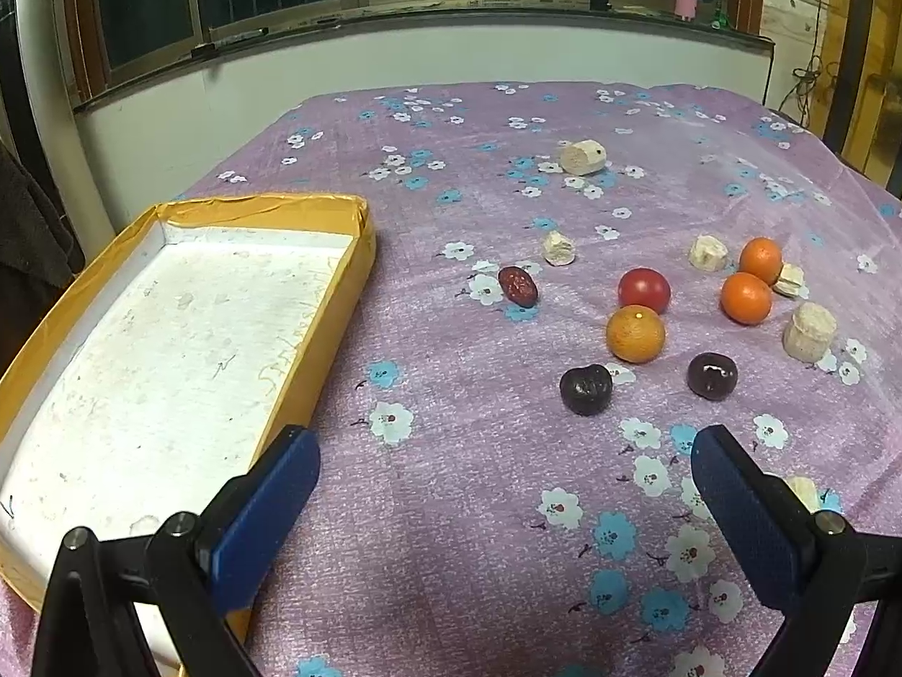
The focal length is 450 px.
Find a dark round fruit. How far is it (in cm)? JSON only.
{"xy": [516, 281], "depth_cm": 26.4}
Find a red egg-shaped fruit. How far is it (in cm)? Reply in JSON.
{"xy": [640, 288], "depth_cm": 24.8}
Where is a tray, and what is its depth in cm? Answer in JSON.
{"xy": [196, 339], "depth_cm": 23.4}
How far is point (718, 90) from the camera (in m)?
0.656
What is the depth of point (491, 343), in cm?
24.4
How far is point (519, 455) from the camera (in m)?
0.190
